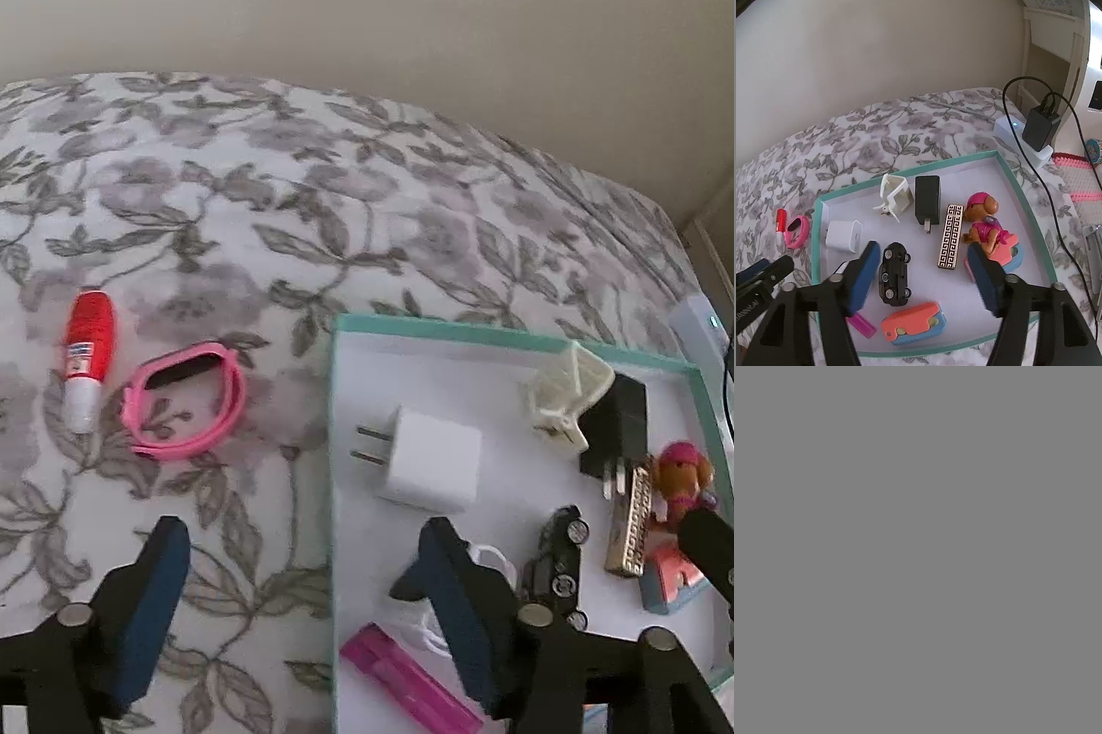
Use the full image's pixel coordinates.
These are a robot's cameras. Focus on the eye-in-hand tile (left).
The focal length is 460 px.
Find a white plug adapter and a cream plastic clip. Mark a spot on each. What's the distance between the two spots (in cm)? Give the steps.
White plug adapter: at (427, 457), depth ≈ 19.4 cm
Cream plastic clip: at (565, 385), depth ≈ 20.3 cm
Offset across the image ≈ 8.4 cm
Depth offset = 20.3 - 19.4 = 0.9 cm
Total distance = √(offset across the image² + depth offset²) = √(8.4² + 0.9²) = 8.4 cm
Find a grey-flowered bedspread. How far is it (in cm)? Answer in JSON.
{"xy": [4, 194], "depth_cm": 26.8}
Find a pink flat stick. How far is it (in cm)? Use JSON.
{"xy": [412, 688], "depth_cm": 16.8}
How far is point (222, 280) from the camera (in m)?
0.252
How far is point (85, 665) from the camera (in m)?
0.063
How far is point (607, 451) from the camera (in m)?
0.208
